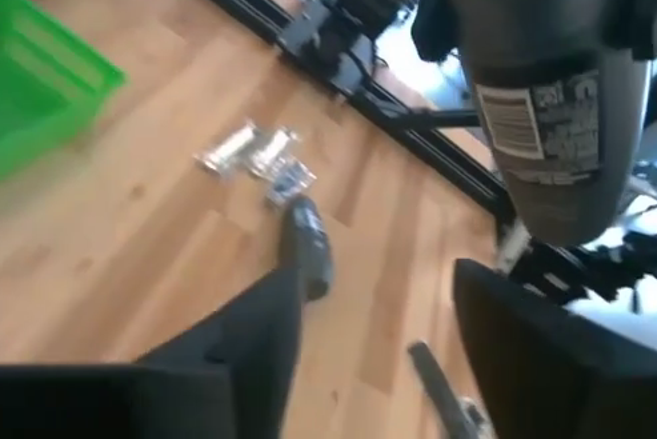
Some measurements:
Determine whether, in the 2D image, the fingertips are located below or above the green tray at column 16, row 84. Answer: The fingertips appear below the green tray at column 16, row 84 in the 2D image.
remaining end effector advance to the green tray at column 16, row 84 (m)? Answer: 0.254 metres or so.
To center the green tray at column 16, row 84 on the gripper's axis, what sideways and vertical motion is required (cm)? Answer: The alignment correction needed for the green tray at column 16, row 84 in the gripper's frame is 27.4 centimetres to the left and 2.8 centimetres up.
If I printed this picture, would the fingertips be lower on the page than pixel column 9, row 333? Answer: No.
